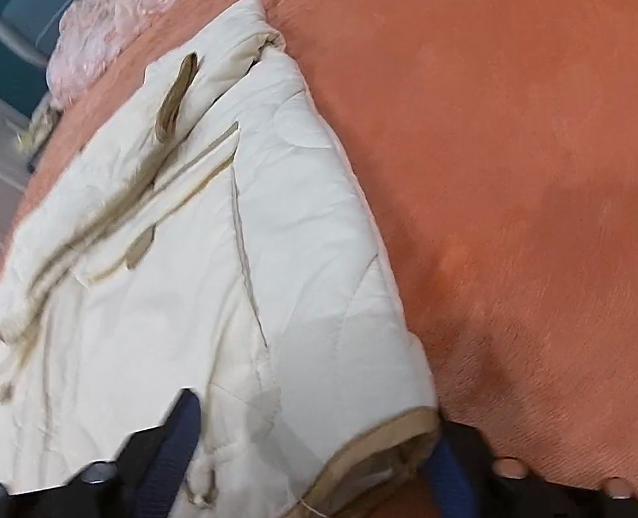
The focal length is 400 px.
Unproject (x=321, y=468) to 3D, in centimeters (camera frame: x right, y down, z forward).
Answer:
(0.1, 5.1, 8.7)

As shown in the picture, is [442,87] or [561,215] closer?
[561,215]

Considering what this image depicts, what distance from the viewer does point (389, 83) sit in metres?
0.194

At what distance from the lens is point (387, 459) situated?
8.8cm

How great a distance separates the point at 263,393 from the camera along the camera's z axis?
11.4 centimetres

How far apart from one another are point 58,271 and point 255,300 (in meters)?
0.258

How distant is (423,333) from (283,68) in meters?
0.190

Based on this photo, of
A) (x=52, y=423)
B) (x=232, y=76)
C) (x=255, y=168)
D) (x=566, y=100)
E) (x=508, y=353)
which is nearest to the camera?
(x=508, y=353)

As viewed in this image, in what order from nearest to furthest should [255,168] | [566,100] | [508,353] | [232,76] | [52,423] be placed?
1. [508,353]
2. [566,100]
3. [255,168]
4. [52,423]
5. [232,76]

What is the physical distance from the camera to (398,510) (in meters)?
0.096

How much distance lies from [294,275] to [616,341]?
0.099 m

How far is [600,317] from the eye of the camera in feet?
0.291

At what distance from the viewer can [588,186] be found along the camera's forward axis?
10.7cm

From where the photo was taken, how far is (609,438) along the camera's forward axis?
7.3cm

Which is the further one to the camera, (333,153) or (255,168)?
(255,168)

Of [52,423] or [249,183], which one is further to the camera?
[52,423]

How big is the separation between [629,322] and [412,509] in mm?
80

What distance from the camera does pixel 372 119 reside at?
18.5 cm

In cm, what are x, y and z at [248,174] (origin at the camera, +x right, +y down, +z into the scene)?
(-3.2, -3.9, 18.0)

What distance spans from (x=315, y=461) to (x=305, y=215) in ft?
0.272

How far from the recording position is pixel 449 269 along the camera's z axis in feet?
0.406

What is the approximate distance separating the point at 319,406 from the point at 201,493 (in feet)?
0.189

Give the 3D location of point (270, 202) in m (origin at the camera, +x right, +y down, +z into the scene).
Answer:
(-0.019, -0.022, 0.157)
